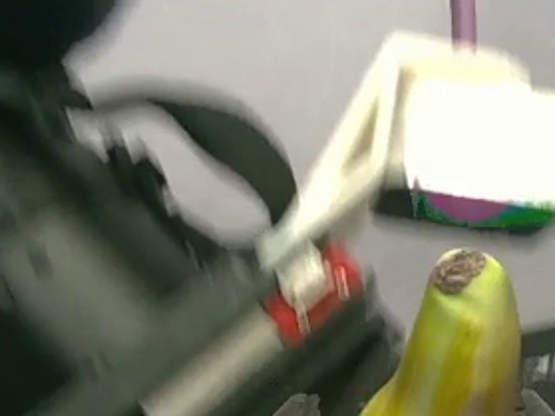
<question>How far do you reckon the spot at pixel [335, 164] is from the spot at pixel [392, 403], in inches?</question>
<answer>3.0</answer>
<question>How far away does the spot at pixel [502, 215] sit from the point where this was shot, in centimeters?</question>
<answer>18.0</answer>
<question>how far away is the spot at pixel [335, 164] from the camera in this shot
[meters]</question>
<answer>0.173</answer>
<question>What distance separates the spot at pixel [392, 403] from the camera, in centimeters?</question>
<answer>10.6</answer>
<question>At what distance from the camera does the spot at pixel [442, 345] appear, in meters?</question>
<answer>0.100</answer>
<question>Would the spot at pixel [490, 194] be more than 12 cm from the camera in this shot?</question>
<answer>yes</answer>
